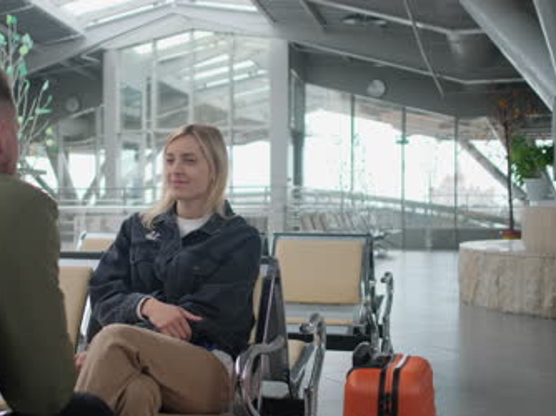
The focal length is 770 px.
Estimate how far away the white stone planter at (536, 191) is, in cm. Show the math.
Endpoints: (524, 187), (549, 187)
True size ≈ 29.3 cm
Apparent size = 549 − 524 = 25 px
Distance from the camera = focal length × true size / apparent size = 770 × 29.3 / 25 = 902.4 cm
